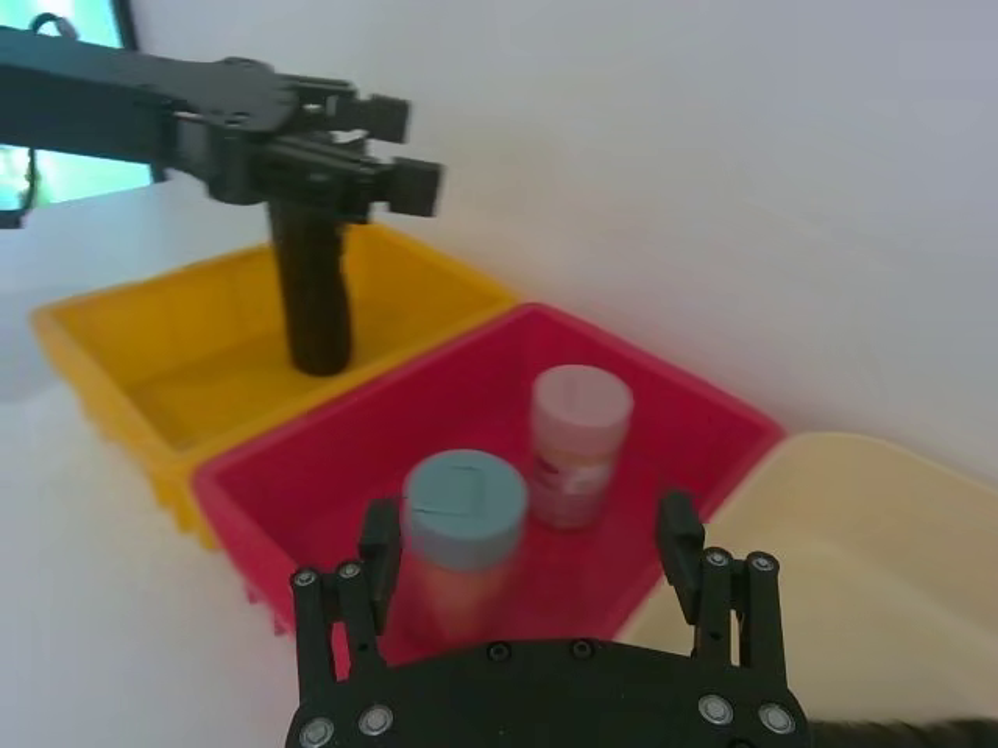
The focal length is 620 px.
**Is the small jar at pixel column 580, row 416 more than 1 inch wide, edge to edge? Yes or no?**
Yes.

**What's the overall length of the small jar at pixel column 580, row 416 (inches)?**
3.5 inches.

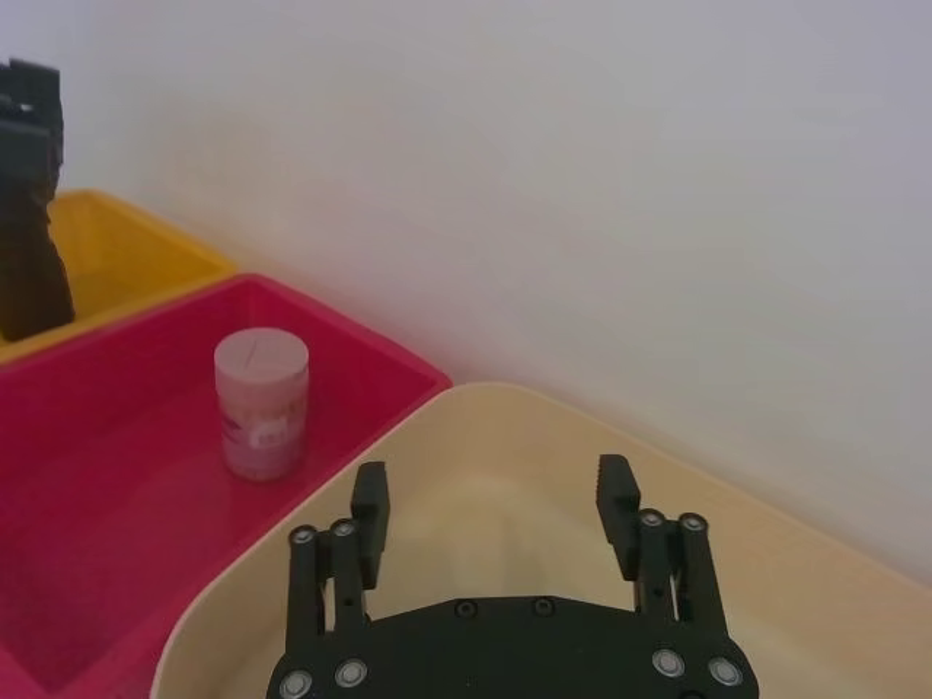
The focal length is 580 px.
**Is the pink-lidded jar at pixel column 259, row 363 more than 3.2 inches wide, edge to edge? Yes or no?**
No.

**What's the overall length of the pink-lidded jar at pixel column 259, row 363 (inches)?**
3.5 inches.

